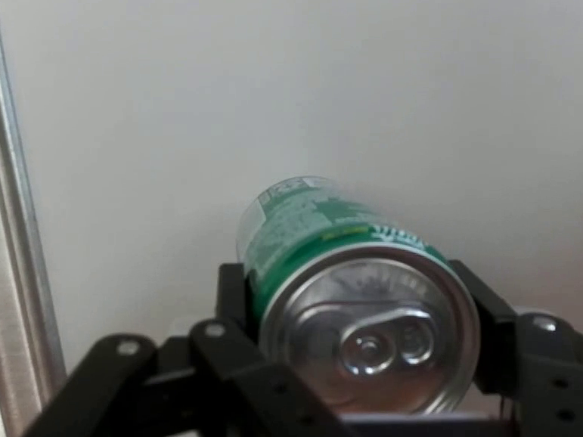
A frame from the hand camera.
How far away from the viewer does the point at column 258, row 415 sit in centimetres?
8.9 cm
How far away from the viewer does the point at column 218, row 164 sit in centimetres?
25.5 cm
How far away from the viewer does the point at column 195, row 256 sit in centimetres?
26.4 cm
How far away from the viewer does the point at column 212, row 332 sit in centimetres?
12.2 cm
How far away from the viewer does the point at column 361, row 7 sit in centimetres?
24.9 cm
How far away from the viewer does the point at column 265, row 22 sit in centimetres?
24.4 cm
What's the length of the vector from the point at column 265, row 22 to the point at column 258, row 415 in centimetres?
19.4 cm
